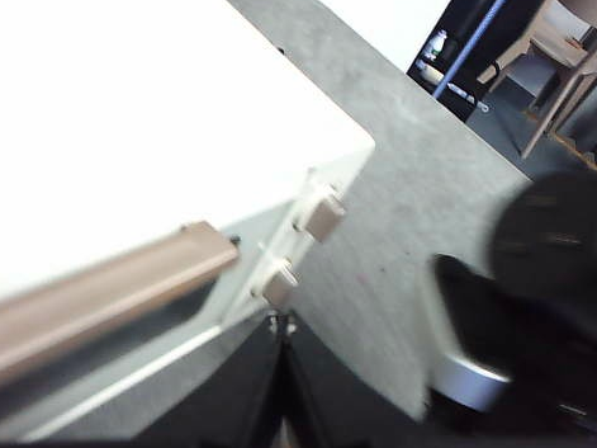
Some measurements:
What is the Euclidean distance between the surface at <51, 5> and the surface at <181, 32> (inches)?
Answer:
3.0 inches
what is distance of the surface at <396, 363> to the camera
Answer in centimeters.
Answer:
53.2 centimeters
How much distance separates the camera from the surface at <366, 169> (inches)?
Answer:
29.1 inches
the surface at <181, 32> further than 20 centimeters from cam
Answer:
Yes
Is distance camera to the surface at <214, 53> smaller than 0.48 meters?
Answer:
Yes
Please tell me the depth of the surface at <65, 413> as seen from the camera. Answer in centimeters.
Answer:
34.6 centimeters
